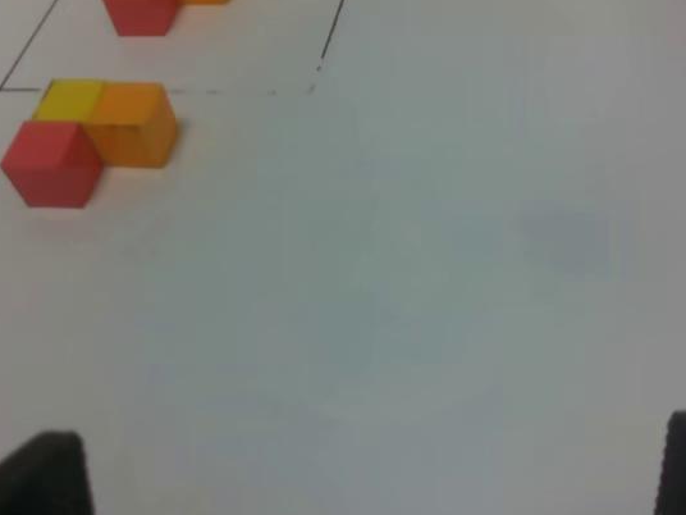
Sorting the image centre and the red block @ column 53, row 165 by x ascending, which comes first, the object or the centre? The object
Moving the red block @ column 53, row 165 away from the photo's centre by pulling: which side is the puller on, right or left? Left
